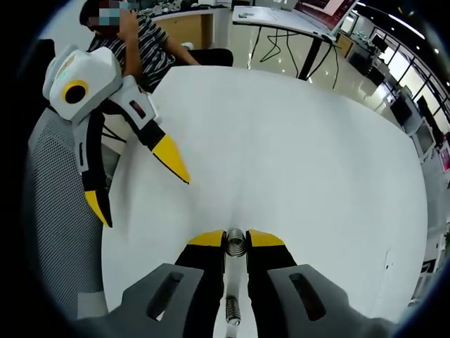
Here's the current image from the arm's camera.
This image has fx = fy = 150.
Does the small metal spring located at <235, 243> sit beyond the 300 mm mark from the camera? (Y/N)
N
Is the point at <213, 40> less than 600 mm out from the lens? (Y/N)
N
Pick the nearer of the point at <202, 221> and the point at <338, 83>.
point at <202, 221>
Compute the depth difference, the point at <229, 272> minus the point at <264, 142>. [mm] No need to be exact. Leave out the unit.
-81
